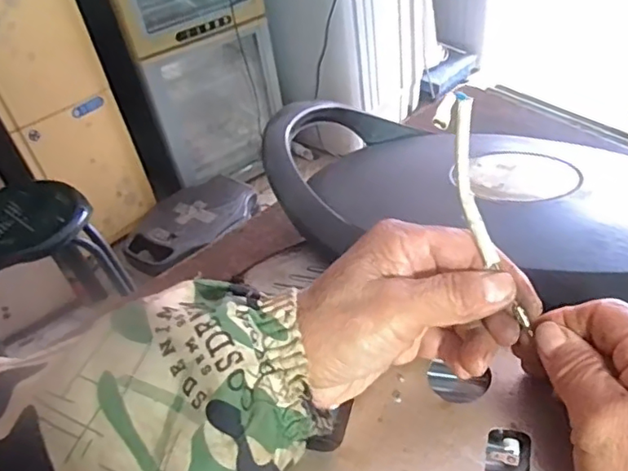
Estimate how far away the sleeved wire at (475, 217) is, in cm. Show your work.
Edge pixels: (460, 91), (523, 332)
True size ≈ 12.0 cm
Size in the image = √((523 - 460)² + (332 - 91)²) = 249 px
Focal length ≈ 560 px
Distance = focal length · true size / size in the image = 560 · 12.0 / 249 = 27.0 cm
